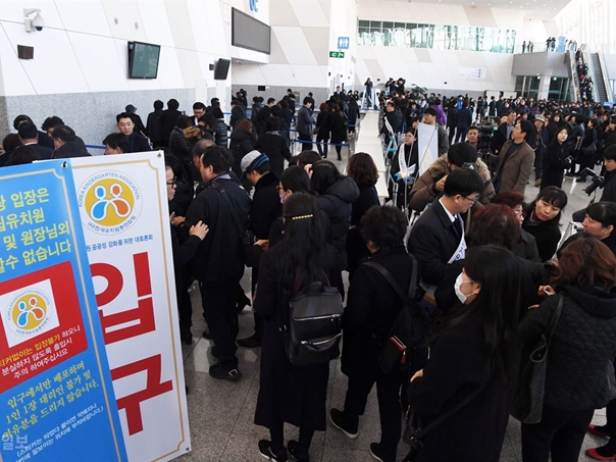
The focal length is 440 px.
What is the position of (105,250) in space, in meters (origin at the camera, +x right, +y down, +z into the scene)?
(-0.88, 0.08, 1.92)

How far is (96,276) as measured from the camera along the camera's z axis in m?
1.90

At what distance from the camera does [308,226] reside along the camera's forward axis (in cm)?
202

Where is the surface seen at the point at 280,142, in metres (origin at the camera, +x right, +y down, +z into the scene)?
(-0.39, -1.29, 6.46)

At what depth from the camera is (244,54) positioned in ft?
52.1

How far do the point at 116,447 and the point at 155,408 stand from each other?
0.26 metres

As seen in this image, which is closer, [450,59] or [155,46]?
[155,46]

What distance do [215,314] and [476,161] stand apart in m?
2.60

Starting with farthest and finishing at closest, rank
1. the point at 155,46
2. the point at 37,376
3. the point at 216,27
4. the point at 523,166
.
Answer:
the point at 216,27, the point at 155,46, the point at 523,166, the point at 37,376

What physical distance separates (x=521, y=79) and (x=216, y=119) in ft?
104

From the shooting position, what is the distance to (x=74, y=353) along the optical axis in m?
1.76

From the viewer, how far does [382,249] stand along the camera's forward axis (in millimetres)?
2213

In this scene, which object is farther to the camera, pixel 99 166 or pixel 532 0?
pixel 532 0

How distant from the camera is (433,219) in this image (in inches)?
102

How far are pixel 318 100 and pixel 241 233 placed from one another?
59.3 ft

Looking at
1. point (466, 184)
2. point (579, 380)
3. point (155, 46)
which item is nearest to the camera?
point (579, 380)

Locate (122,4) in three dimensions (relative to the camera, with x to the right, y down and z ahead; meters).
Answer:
(-3.28, -4.01, 7.85)

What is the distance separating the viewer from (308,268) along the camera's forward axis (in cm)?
206

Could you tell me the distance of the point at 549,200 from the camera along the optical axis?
9.74 ft

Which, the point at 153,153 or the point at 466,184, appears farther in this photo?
the point at 466,184

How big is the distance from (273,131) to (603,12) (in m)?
32.8

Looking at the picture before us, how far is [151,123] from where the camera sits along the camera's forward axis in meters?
7.46

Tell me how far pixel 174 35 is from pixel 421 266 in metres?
9.47
